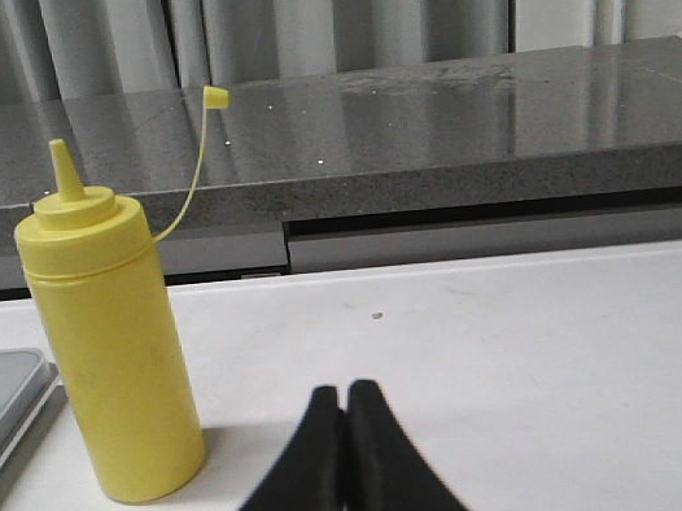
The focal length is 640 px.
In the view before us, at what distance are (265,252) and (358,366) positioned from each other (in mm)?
195

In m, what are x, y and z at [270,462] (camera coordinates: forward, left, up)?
(0.380, 0.042, -0.123)

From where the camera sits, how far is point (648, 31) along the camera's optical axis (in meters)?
1.071

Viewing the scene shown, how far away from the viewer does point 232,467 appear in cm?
37.8

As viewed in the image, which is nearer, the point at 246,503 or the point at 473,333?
the point at 246,503

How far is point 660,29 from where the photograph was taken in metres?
1.070

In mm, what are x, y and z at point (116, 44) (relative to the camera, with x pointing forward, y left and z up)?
(1141, 398, 373)

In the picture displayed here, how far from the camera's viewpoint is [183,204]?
57.9 cm

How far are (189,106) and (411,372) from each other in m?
0.640

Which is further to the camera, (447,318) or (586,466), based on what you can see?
(447,318)

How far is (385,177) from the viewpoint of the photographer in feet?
1.845

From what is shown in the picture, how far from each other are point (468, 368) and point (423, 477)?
0.374 meters

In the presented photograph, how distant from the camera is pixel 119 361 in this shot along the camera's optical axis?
32.0 cm

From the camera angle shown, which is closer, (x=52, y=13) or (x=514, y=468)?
(x=514, y=468)

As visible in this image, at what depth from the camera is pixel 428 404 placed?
414mm

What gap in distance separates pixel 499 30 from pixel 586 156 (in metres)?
0.623

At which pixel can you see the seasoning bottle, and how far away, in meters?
(116, 352), 0.317 meters

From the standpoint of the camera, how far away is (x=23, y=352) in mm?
461
